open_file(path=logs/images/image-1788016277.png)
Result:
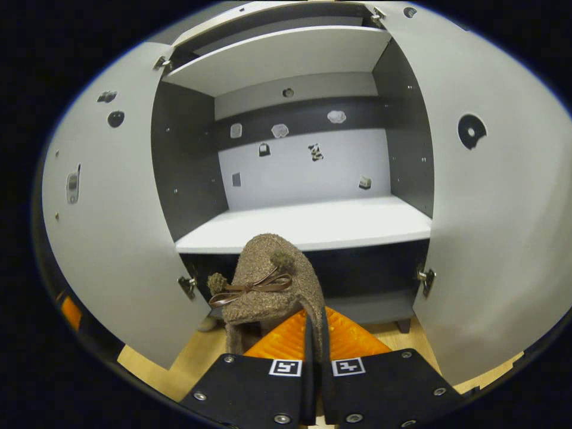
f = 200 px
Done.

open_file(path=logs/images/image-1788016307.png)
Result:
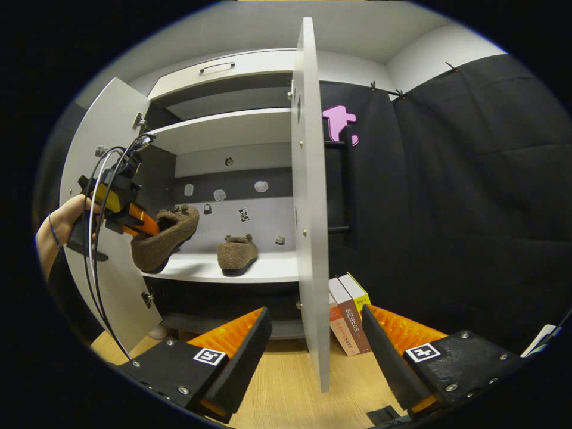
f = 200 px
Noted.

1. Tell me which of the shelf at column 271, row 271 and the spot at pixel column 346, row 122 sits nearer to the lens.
the shelf at column 271, row 271
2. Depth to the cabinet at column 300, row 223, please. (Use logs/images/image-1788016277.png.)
0.379 m
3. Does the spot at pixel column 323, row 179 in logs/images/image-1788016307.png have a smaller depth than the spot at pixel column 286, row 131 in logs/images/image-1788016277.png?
yes
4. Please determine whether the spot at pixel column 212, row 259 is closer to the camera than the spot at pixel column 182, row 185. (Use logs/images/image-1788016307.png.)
yes
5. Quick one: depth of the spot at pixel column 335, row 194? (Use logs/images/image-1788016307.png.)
0.911 m
